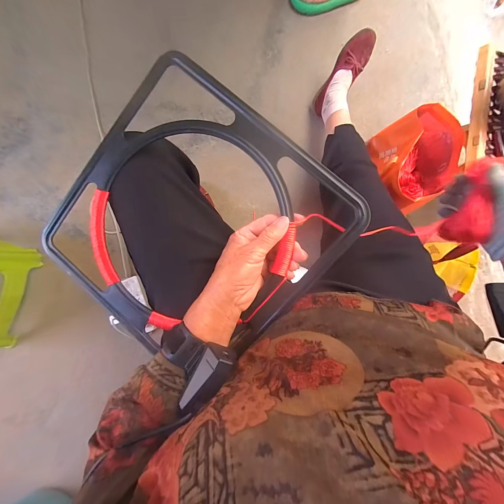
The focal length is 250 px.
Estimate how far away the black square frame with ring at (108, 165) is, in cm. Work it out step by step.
Edges: (105, 133), (304, 295)
True size ≈ 33.2 cm
Apparent size = √((304 − 105)² + (295 − 133)²) = 257 px
Depth = focal length × true size / apparent size = 250 × 33.2 / 257 = 32.3 cm
